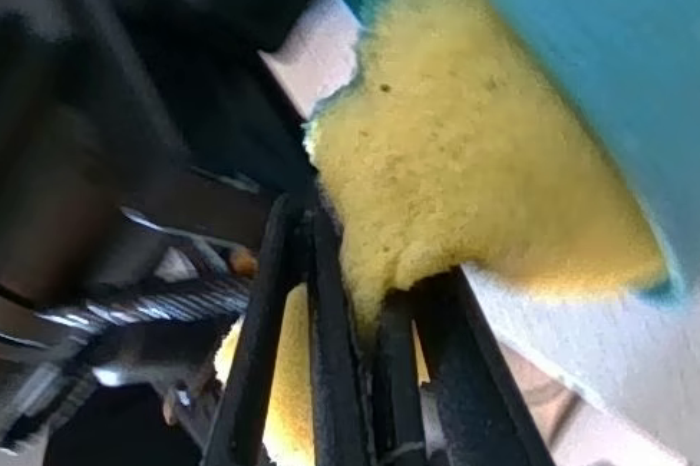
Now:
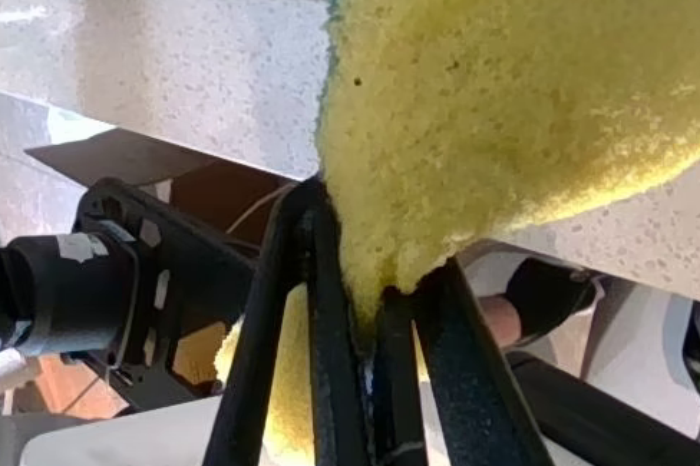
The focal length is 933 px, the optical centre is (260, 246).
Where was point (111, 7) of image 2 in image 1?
hidden
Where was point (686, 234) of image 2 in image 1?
out of view
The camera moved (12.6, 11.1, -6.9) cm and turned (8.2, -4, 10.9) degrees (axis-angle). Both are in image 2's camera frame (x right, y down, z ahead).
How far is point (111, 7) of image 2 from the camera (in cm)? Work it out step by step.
In image 1: hidden, so can't triangulate
Depth ≈ 58.4 cm
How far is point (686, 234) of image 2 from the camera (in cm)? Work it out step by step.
In image 1: out of view, so can't triangulate
Depth ≈ 32.3 cm
